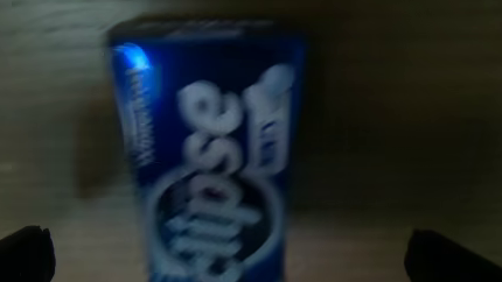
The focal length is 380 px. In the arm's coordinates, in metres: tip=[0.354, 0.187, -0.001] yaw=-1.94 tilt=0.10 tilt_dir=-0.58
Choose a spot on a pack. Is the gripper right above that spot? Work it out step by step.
Pack: at (210, 168)
Going straight down, the gripper lands at: (235, 230)
Gap right in the picture ≈ -0.007 m
Gap up in the picture ≈ 0.025 m
Picture right, in the arm's axes = (cos(yaw), sin(yaw)) = (cos(-1.94), sin(-1.94)) = (-0.361, -0.933)
Picture up, in the arm's axes = (-sin(yaw), cos(yaw)) = (0.933, -0.361)
Move = gap right * picture right + gap up * picture up = -0.007 * (-0.361, -0.933) + 0.025 * (0.933, -0.361) = (0.026, -0.002) m
Goal = tip + move = (0.354, 0.187) + (0.026, -0.002) = (0.380, 0.185) m
Distance to move = sqrt(0.026^2 + (-0.002)^2) = 0.026 m
Lined up (within 0.02 m)? 0.026 >= 0.02, so no
